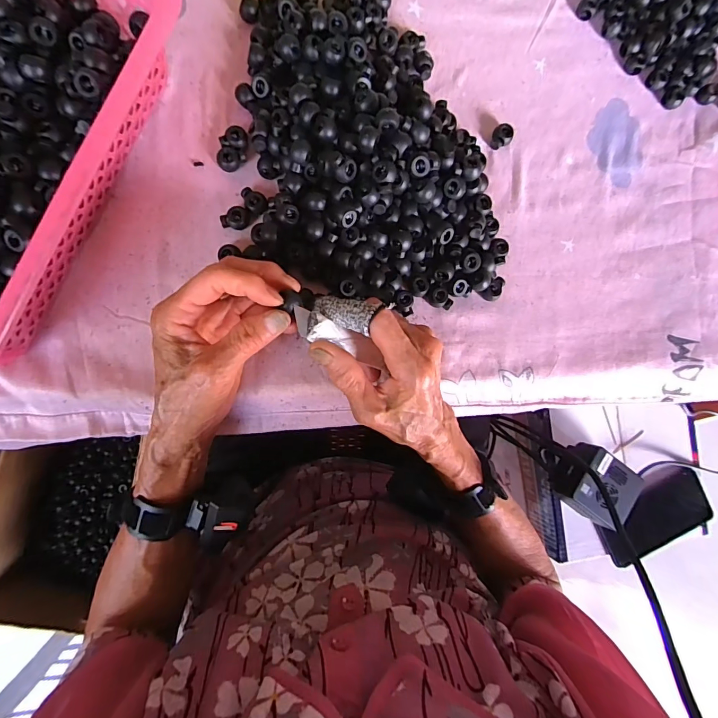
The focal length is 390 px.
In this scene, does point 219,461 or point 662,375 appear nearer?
point 662,375

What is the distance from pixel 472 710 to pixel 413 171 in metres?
0.342

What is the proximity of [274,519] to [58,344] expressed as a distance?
0.233 meters

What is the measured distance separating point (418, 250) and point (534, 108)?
193 mm

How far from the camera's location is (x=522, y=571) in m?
0.362

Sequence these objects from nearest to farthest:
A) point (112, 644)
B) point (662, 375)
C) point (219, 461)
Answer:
point (112, 644)
point (662, 375)
point (219, 461)

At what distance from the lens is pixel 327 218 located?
0.302 metres

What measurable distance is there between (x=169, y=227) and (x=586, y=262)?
0.364 m

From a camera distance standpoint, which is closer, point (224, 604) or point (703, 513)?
point (224, 604)

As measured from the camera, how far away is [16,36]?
0.255m

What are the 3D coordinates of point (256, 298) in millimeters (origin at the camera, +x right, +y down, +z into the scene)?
(-64, -38, 243)

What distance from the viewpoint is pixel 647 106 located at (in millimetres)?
374

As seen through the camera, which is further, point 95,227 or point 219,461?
point 219,461

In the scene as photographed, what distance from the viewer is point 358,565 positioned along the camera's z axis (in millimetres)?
319

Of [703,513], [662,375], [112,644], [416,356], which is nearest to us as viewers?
[416,356]

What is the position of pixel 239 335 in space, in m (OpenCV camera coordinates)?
(-0.074, -0.014, 0.239)

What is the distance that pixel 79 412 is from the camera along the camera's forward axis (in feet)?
0.985

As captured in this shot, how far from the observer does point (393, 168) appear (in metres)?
0.282

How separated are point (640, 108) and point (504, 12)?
0.159 metres

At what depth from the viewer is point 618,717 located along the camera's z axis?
0.759 ft

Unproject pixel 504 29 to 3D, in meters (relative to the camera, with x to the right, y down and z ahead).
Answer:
(0.135, -0.306, 0.360)

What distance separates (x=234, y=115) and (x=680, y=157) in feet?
1.376

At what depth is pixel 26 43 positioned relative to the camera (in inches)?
10.09
